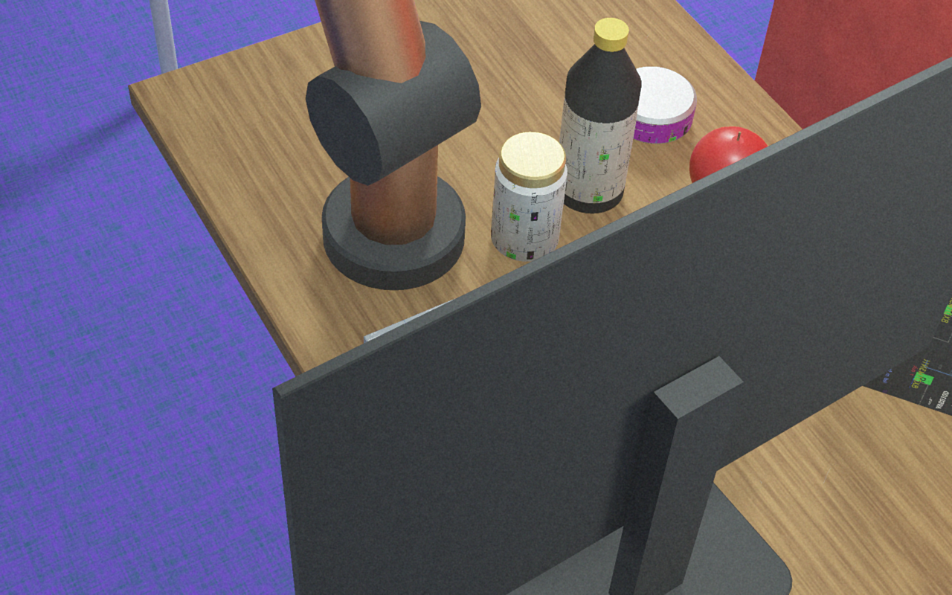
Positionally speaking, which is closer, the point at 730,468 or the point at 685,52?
the point at 730,468

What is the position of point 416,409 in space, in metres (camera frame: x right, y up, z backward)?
(-0.032, -0.061, -0.805)

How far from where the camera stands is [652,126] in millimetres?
1483

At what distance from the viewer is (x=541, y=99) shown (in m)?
1.543

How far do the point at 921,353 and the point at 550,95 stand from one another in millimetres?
488

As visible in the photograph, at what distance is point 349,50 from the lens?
1.212 metres

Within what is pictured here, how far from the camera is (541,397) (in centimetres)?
88.0

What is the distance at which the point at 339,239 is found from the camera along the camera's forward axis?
136.2 centimetres

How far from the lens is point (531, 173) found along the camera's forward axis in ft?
4.310

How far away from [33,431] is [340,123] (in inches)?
38.39

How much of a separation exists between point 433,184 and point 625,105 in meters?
0.188

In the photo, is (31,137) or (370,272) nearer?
(370,272)

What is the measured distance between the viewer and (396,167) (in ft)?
4.111

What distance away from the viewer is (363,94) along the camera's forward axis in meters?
1.212

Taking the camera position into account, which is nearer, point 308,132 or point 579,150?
point 579,150

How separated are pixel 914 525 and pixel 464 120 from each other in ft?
1.666

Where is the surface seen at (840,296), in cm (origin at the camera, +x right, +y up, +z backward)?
(25.4, 0.1, -103.7)
